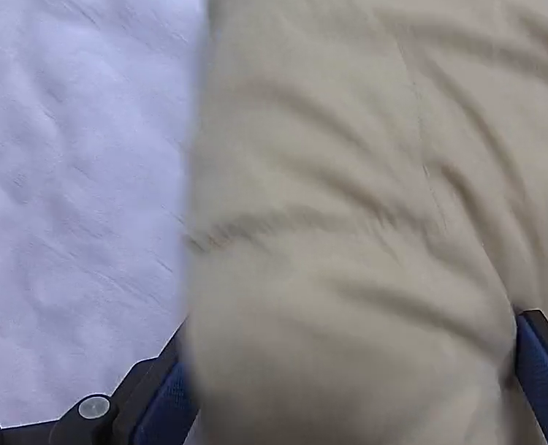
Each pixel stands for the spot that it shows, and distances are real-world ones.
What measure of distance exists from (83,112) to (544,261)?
21.6cm

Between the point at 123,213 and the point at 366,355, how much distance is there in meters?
0.148

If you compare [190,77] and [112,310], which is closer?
[112,310]

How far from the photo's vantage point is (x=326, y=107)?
10.5 cm

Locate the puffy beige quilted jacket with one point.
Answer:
[433, 150]

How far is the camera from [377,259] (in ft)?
0.308

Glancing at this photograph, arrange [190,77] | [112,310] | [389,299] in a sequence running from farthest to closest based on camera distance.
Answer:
1. [190,77]
2. [112,310]
3. [389,299]

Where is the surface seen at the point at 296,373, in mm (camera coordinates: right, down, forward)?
(4, 31, 88)

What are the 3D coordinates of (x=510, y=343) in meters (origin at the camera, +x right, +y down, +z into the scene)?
(0.056, 0.031, 0.096)

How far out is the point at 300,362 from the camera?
0.088m

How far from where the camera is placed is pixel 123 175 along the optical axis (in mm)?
207

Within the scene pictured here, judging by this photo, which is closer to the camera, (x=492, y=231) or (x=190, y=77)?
(x=492, y=231)

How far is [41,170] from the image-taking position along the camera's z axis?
0.672ft

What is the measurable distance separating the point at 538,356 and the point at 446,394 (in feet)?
0.073

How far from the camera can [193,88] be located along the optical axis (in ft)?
0.744

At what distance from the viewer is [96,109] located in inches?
8.52

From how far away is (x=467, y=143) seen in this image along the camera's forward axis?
0.343 ft
